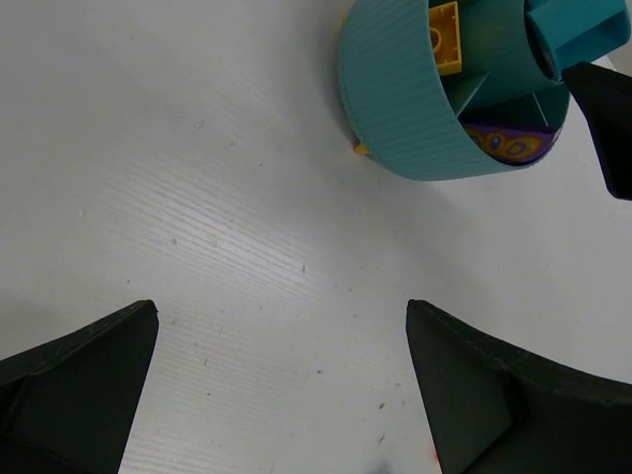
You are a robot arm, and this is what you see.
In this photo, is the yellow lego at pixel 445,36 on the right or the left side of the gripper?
right

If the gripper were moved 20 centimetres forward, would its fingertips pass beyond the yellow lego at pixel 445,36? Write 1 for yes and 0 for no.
1

